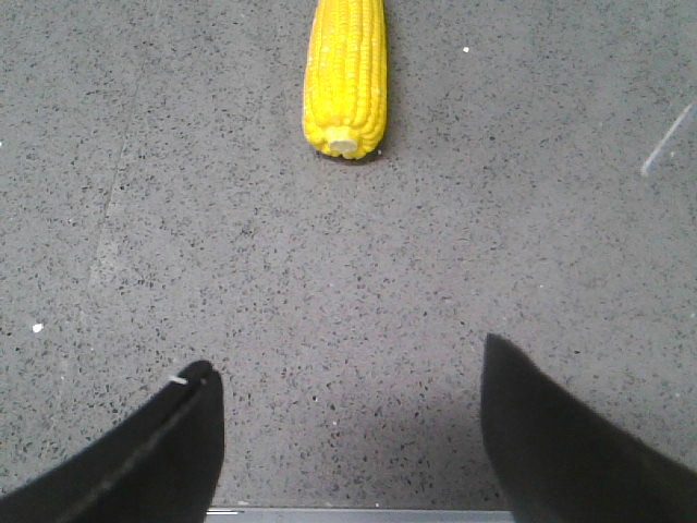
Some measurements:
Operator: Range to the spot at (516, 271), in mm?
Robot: The camera is 305 millimetres from the spot at (516, 271).
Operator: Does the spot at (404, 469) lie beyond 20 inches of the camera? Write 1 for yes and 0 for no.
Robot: 0
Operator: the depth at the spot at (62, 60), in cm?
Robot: It's about 37.5 centimetres away.
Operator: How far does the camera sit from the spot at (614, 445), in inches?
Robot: I'd say 3.0 inches.
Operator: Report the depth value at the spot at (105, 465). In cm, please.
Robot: That's 7.5 centimetres.
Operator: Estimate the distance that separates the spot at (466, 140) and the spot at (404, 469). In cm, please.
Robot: Roughly 20.5 centimetres.
